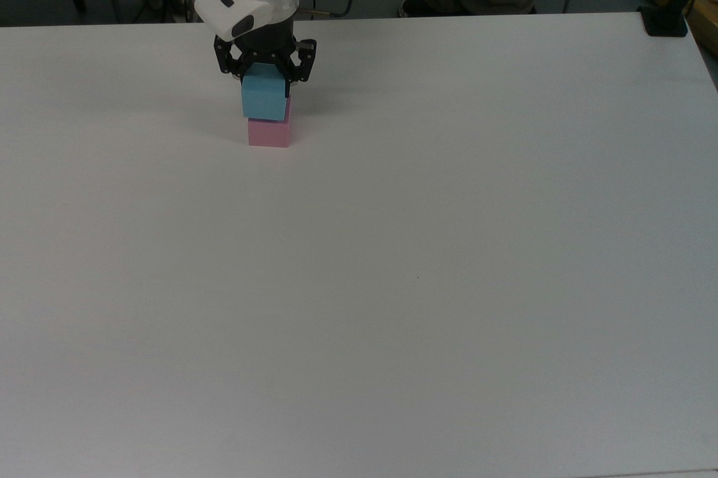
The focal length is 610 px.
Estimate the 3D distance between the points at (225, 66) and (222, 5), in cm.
15.5
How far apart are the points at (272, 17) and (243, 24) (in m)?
0.039
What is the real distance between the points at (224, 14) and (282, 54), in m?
0.141
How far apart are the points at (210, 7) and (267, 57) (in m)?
0.142
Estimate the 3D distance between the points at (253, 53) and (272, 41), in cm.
5.4
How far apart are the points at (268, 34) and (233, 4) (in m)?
0.071
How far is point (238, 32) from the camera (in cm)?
72.4
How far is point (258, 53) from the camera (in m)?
0.837
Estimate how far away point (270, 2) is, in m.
0.713
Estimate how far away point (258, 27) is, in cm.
75.8
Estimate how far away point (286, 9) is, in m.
0.734
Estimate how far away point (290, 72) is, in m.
0.867
